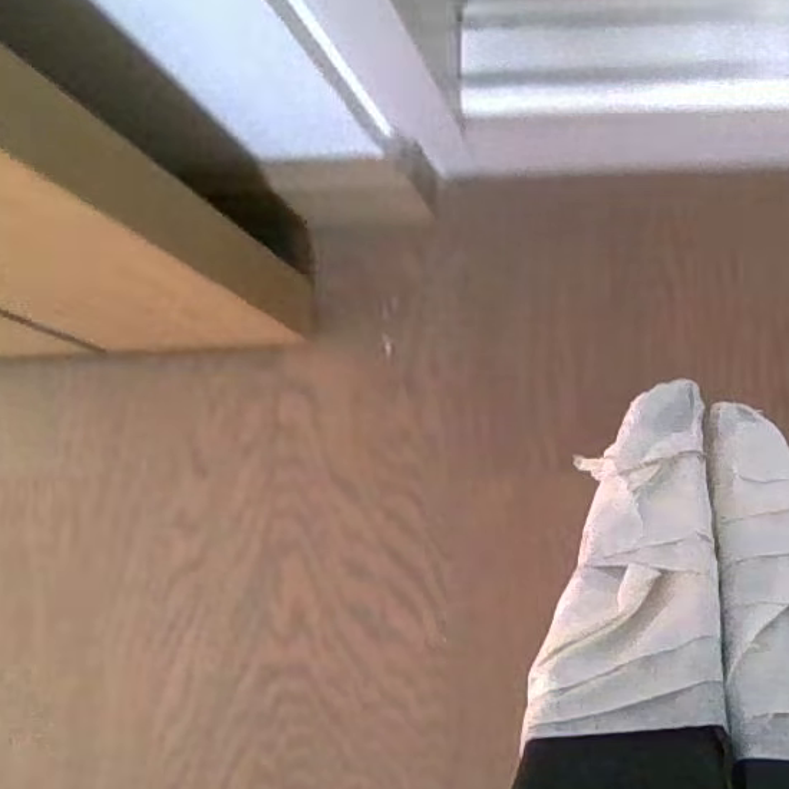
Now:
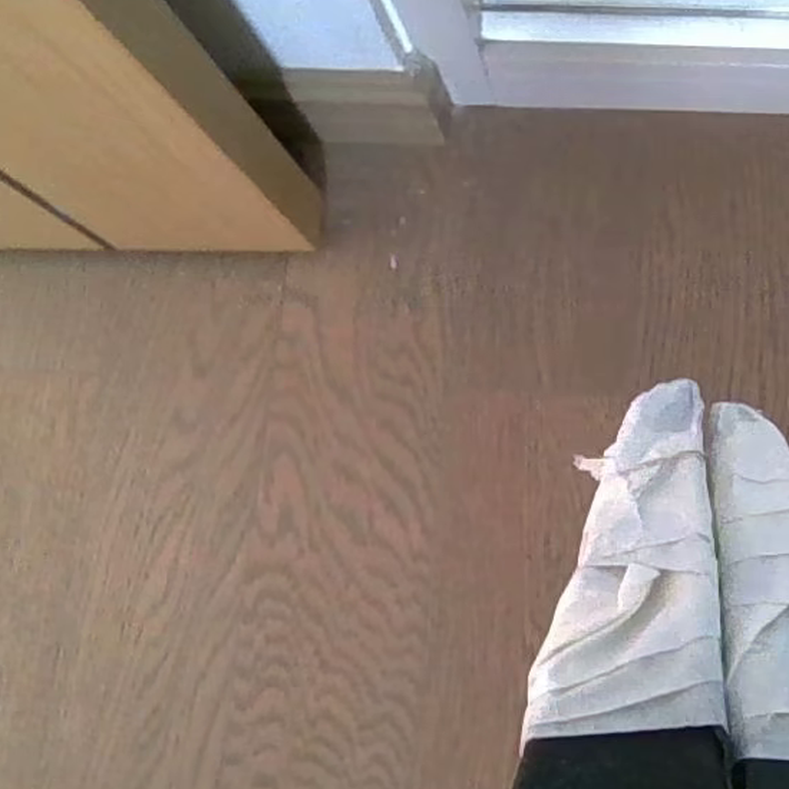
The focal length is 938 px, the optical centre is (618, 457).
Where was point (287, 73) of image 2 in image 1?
[265, 167]
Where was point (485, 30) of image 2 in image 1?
[465, 107]
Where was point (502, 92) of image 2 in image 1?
[489, 164]
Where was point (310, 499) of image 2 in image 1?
[321, 598]
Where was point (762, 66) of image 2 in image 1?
[756, 122]
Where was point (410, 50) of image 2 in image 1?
[389, 133]
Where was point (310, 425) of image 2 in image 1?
[316, 521]
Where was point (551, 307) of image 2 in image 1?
[553, 384]
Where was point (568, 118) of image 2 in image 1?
[558, 182]
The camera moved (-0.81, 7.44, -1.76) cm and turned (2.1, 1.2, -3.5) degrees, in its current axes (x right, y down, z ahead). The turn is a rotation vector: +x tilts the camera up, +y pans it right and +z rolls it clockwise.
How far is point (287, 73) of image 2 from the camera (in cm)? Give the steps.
Match in image 1: (265, 167)
Lens distortion: small
Corrected for the turn = (265, 167) rotated by (-2.1, -1.2, 3.5) degrees = (264, 181)
Disparity in y = 181 - 73 = 108 px
Pixels from centre = 181 - 457 = -276 px
Depth = (focal length · move down - pixels from centre · move ahead) / disparity = (938 · 7.44 - (-276) · (-1.76)) / 108 = (6978.72 - 485.76) / 108 = 6492.96 / 108 = 60.1 cm
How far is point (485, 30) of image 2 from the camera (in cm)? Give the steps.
Match in image 1: (465, 107)
Lens distortion: small
Corrected for the turn = (465, 107) rotated by (-2.1, -1.2, 3.5) degrees = (467, 135)
Disparity in y = 135 - 30 = 105 px
Pixels from centre = 135 - 457 = -322 px
Depth = (focal length · move down - pixels from centre · move ahead) / disparity = (938 · 7.44 - (-322) · (-1.76)) / 105 = (6978.72 - 566.72) / 105 = 6412 / 105 = 61.1 cm
